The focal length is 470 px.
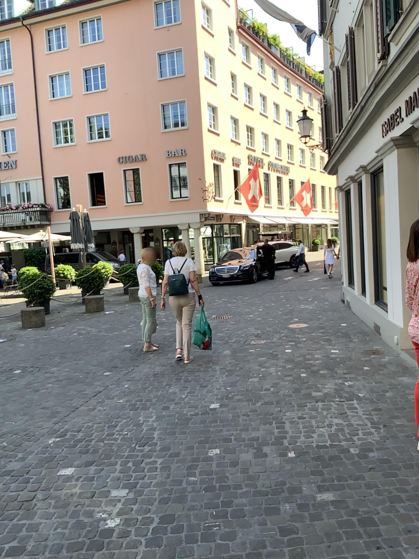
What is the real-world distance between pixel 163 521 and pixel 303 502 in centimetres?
82

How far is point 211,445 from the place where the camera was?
3.62 meters

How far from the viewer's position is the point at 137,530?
2607mm

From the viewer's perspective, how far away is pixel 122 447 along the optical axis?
3.72 m

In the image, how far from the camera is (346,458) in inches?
127

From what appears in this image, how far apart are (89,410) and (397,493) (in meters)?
2.98

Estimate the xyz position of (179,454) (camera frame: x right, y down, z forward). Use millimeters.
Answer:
(-237, 1331, 3521)

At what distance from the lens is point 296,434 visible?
368 cm

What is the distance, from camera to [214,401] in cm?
461

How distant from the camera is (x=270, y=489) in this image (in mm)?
2906

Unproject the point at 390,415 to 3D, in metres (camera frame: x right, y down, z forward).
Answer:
(1.52, 1.15, 3.93)

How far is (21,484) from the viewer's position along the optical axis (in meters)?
3.22

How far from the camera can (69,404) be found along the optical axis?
192 inches

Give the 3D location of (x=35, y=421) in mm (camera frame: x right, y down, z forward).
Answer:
(-1667, 1364, 4430)
